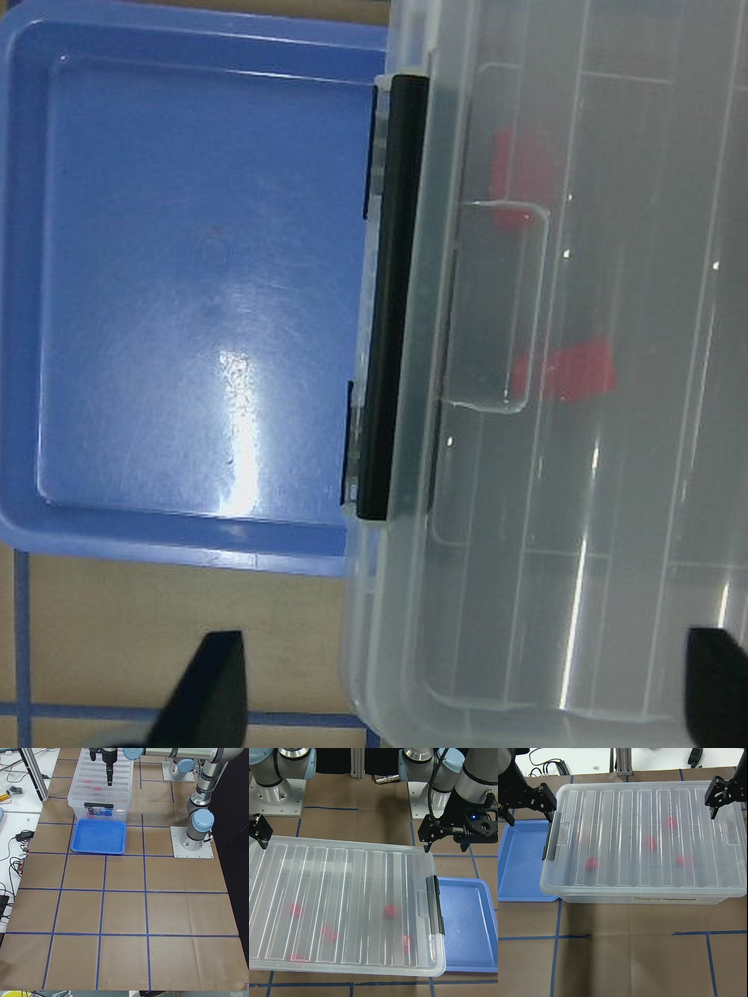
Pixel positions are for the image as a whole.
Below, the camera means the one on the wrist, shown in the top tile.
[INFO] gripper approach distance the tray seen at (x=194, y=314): 30.8 centimeters
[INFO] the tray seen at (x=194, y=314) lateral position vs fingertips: 15.3 centimeters left
